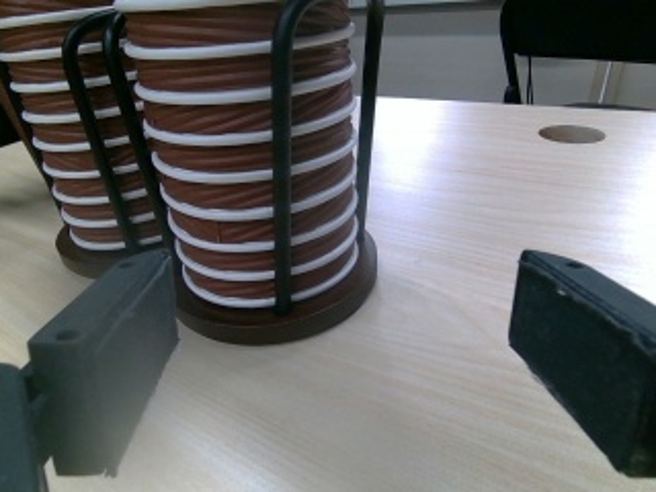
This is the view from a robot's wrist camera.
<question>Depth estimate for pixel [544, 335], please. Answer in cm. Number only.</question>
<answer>8.8</answer>
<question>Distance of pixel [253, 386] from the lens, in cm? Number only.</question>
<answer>17.1</answer>
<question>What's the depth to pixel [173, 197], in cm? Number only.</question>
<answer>17.8</answer>
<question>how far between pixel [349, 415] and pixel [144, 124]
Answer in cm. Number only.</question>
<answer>13.4</answer>
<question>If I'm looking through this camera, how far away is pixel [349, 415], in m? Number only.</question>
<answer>0.158</answer>
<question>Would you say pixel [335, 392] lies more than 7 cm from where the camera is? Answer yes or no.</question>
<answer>Yes.</answer>
